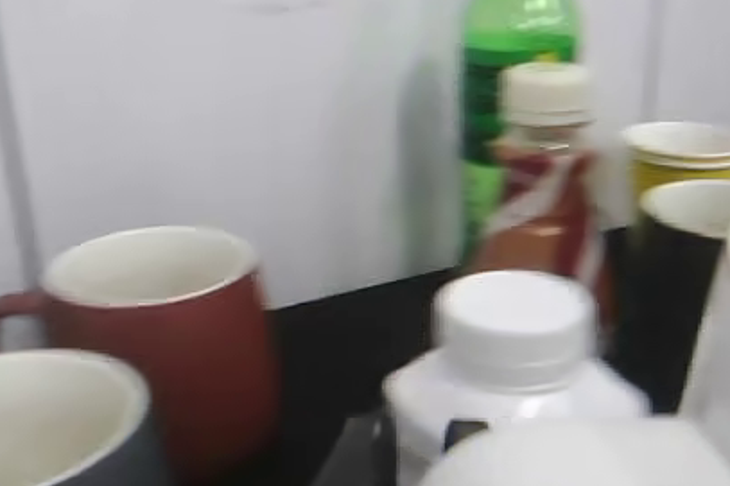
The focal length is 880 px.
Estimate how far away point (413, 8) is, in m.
0.469
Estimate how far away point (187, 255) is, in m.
0.367
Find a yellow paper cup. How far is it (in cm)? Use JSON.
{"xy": [669, 149], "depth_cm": 53.0}
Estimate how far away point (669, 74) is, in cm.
58.3
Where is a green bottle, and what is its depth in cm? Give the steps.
Location: (522, 18)
Opposite edges: (463, 53), (576, 56)
Size in pixels = sqrt((576 - 463)^2 + (56 - 53)^2) = 113 px
Actual size ≈ 5.4 cm
Depth = focal length * actual size / size in pixels = 880 * 5.4 / 113 = 42.1 cm
